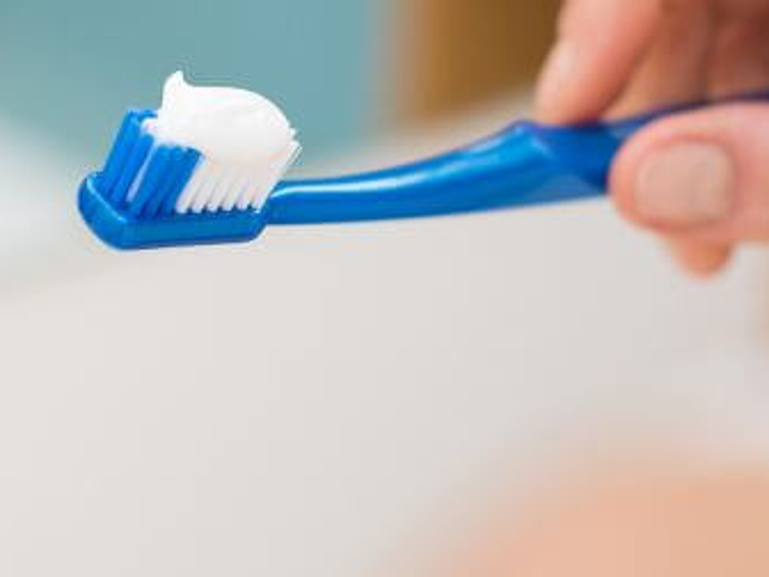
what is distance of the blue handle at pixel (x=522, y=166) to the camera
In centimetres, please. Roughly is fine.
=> 51
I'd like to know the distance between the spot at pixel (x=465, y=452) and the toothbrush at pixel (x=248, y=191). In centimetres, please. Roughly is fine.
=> 30
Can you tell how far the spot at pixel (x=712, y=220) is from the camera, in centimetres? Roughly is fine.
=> 54
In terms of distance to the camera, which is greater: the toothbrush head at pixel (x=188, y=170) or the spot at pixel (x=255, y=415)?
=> spot at pixel (x=255, y=415)
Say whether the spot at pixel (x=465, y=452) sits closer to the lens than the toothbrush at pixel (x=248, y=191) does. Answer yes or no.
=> no
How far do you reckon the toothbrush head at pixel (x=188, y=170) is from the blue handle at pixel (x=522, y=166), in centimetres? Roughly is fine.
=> 8
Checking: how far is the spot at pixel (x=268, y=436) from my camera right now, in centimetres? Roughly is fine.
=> 73
